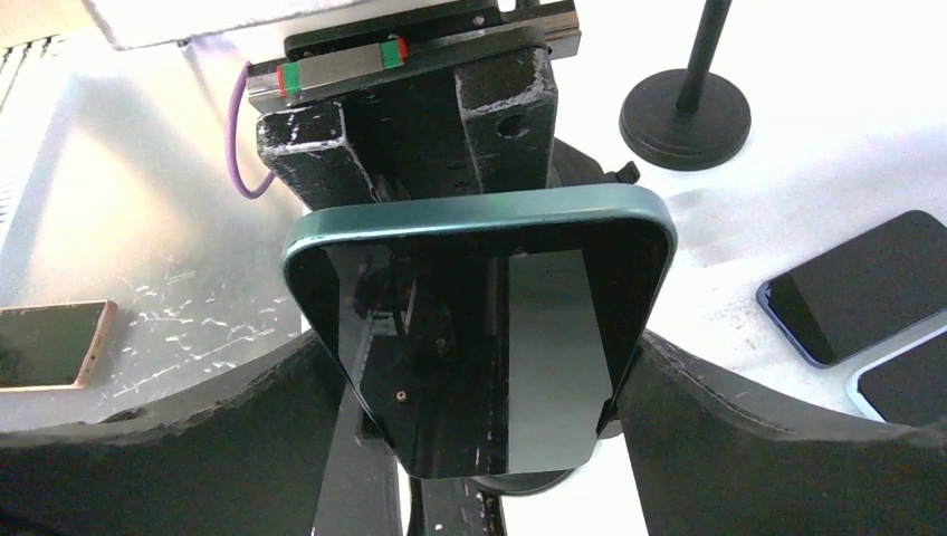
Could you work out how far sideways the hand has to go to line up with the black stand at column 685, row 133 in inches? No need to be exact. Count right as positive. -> +7
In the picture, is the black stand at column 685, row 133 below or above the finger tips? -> above
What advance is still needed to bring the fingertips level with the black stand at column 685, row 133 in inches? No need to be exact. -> 11
